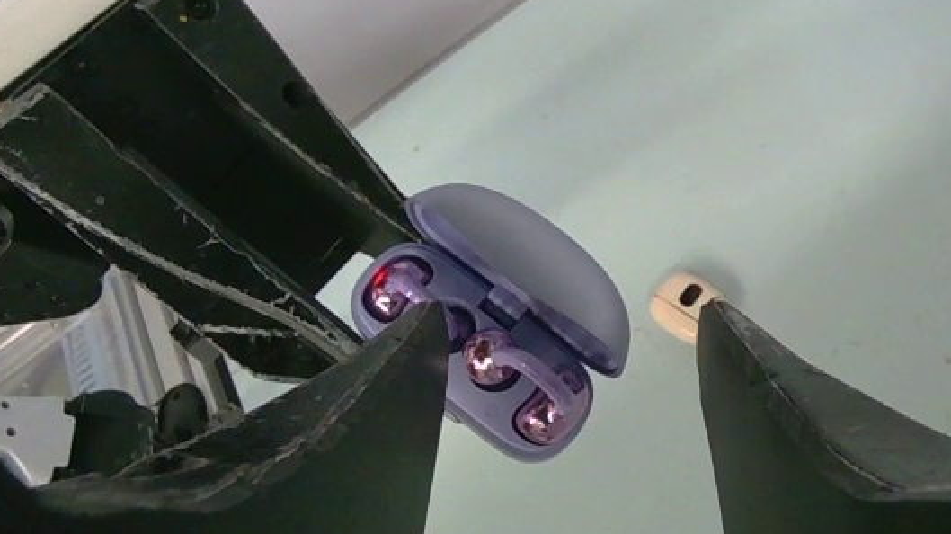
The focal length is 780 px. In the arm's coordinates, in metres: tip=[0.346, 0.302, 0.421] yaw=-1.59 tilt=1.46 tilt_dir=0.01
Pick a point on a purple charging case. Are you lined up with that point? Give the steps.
Purple charging case: pixel (522, 284)
Going straight down, the gripper lands at: (600, 357)
Error right in the image ≈ -0.013 m
Error up in the image ≈ 0.013 m
Image right, in the arm's axes = (cos(yaw), sin(yaw)) = (cos(-1.59), sin(-1.59)) = (-0.019, -1.000)
Image up, in the arm's axes = (-sin(yaw), cos(yaw)) = (1.000, -0.019)
Move = error right × image right + error up × image up = -0.013 × (-0.019, -1.000) + 0.013 × (1.000, -0.019) = (0.013, 0.013) m
Goal = tip + move = (0.346, 0.302) + (0.013, 0.013) = (0.359, 0.315) m
Distance to move = √(0.013² + 0.013²) = 0.018 m
Lined up (within 0.02 m)? 0.018 < 0.02, so yes
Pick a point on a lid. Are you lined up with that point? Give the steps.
Lid: pixel (470, 218)
Going straight down, the gripper lands at: (600, 357)
Error right in the image ≈ -0.024 m
Error up in the image ≈ 0.027 m
Image right, in the arm's axes = (cos(yaw), sin(yaw)) = (cos(-1.59), sin(-1.59)) = (-0.019, -1.000)
Image up, in the arm's axes = (-sin(yaw), cos(yaw)) = (1.000, -0.019)
Move = error right × image right + error up × image up = -0.024 × (-0.019, -1.000) + 0.027 × (1.000, -0.019) = (0.027, 0.023) m
Goal = tip + move = (0.346, 0.302) + (0.027, 0.023) = (0.373, 0.325) m
Distance to move = √(0.027² + 0.023²) = 0.035 m
Lined up (within 0.02 m)? 0.035 ≥ 0.02, so no
